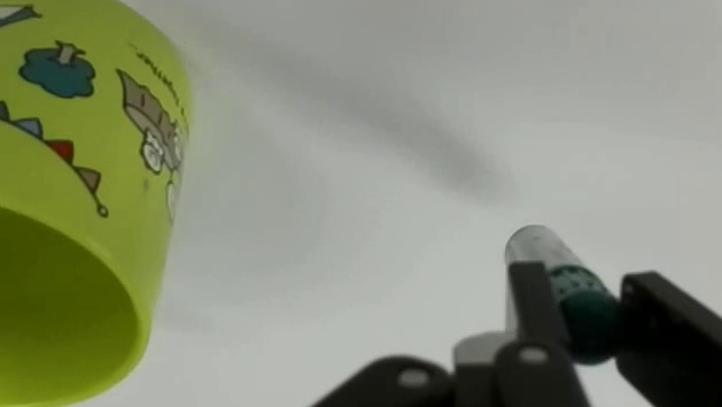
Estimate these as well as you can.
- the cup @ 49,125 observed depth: 22 centimetres
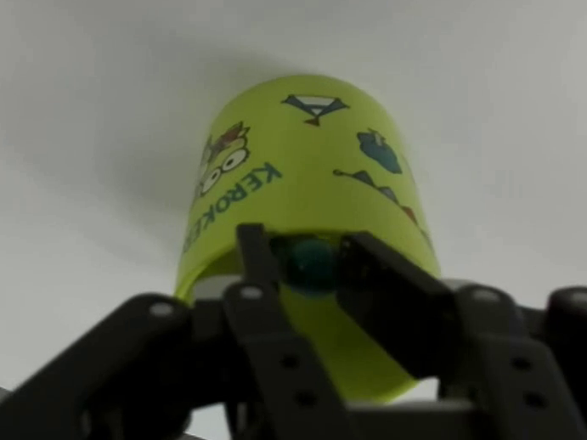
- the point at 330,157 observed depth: 20 centimetres
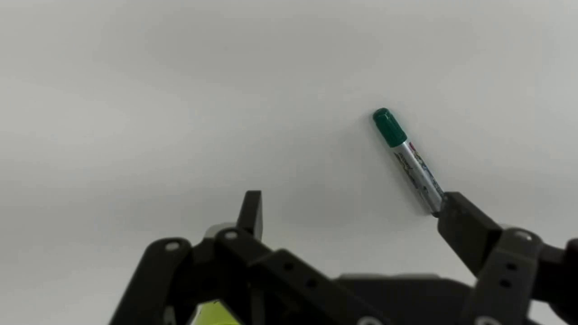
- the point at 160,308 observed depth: 8 centimetres
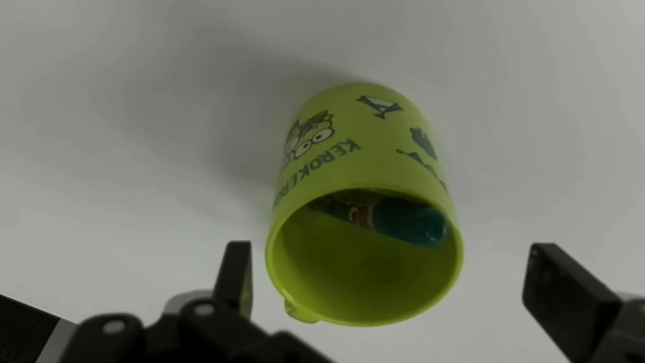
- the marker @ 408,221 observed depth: 20 centimetres
